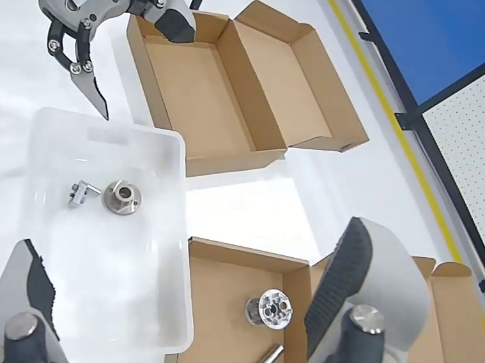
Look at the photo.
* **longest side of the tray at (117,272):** 31 cm
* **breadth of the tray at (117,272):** 22 cm
